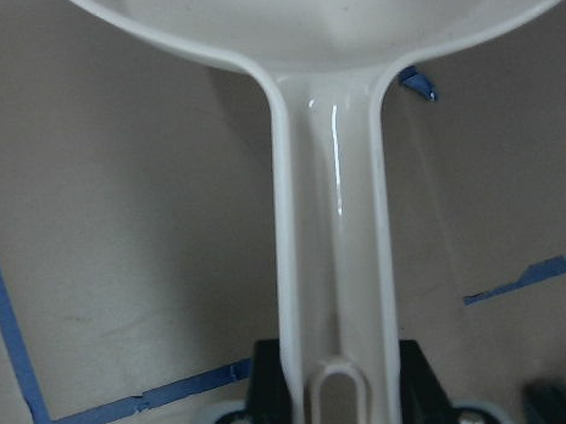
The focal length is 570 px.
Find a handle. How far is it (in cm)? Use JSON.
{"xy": [336, 290], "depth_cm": 14.9}
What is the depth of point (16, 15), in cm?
30.2
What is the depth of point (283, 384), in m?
0.136
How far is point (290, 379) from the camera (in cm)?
13.7
